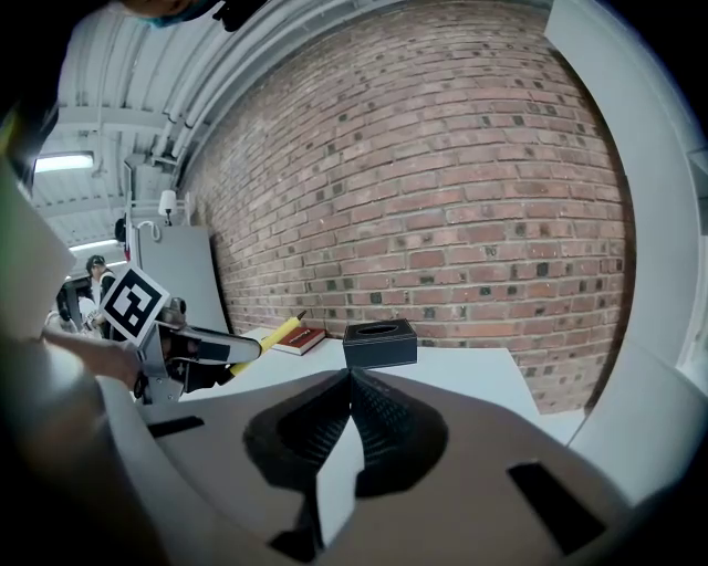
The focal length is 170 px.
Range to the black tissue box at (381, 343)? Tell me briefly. Depth: 42.2 cm.
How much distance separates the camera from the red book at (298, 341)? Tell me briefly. Close to 61.2 cm.
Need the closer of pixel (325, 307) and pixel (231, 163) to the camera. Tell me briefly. Pixel (325, 307), I think.
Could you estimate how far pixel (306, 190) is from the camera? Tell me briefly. 60.0 cm, roughly.
